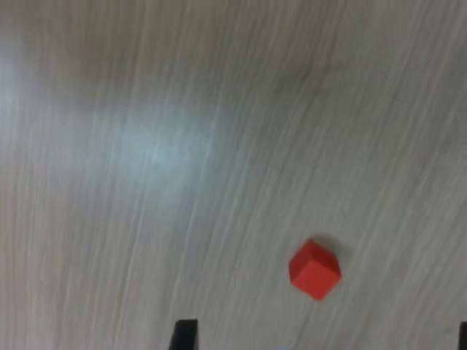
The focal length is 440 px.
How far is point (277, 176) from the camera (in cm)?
30.6
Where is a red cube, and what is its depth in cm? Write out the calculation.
Pixel: (314, 267)
Opposite edges: (295, 255), (333, 286)
Apparent span = √((333 - 295)² + (286 - 255)²) = 49 px
Physical span ≈ 3.3 cm
Depth = focal length × physical span / apparent span = 440 × 3.3 / 49 = 29.6 cm
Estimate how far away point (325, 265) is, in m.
0.305
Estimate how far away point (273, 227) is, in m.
0.322
